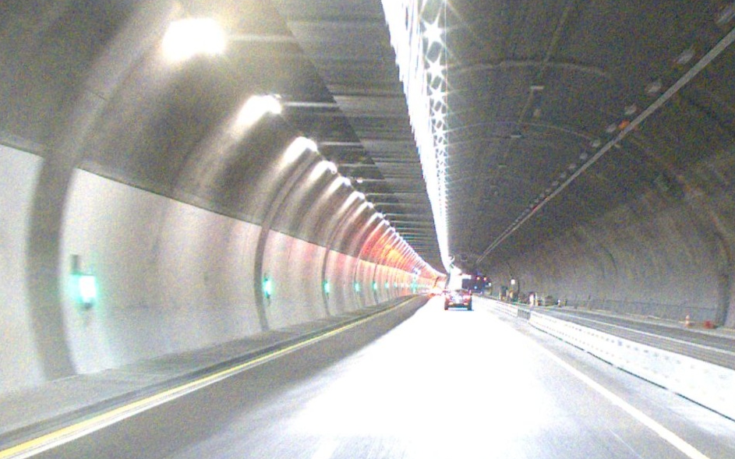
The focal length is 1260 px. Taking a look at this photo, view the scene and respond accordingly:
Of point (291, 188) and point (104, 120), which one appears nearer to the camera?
point (104, 120)

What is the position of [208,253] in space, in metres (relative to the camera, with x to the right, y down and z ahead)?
(-3.75, 0.56, 30.42)

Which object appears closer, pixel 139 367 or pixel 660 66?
pixel 139 367

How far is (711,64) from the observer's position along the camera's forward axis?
31804 mm

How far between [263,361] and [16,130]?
946 centimetres

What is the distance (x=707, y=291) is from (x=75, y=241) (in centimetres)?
3807

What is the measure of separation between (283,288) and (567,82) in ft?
39.0

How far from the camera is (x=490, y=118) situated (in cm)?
5104

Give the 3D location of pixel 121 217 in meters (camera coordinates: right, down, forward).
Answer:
(-4.24, -0.20, 22.40)

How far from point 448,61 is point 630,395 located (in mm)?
19979

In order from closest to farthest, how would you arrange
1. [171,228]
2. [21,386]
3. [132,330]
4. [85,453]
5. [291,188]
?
1. [85,453]
2. [21,386]
3. [132,330]
4. [171,228]
5. [291,188]

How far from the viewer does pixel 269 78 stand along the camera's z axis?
26638 millimetres

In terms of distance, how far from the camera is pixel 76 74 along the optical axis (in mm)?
17527

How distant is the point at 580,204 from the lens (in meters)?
76.2

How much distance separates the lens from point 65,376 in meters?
18.6

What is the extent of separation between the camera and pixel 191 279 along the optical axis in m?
28.5

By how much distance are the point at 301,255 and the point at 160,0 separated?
30.9 m

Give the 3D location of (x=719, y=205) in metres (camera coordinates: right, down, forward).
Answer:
(13.06, -0.89, 45.98)

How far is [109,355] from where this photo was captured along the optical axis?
68.8 feet

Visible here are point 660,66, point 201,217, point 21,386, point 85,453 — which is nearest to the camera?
point 85,453

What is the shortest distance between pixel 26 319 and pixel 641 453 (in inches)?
372

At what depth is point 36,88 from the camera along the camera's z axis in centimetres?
1650

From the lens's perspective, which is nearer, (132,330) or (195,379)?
(195,379)
